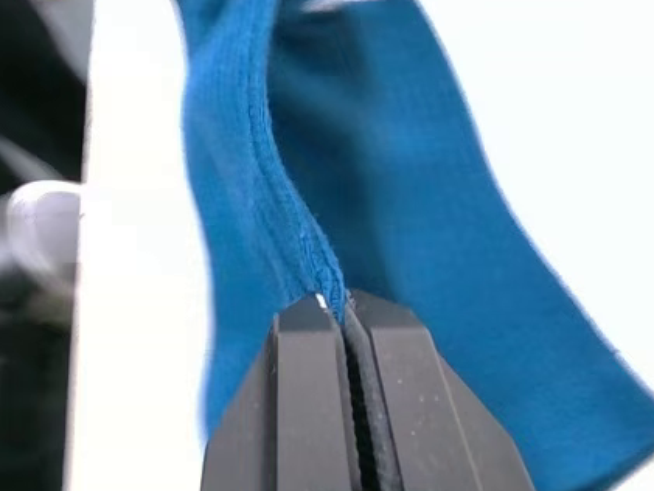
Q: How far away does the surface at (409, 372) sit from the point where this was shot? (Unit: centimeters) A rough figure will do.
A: approximately 7 centimeters
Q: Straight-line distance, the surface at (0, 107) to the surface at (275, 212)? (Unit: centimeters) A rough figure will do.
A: approximately 94 centimeters
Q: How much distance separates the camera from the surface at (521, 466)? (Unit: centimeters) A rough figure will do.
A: approximately 6 centimeters
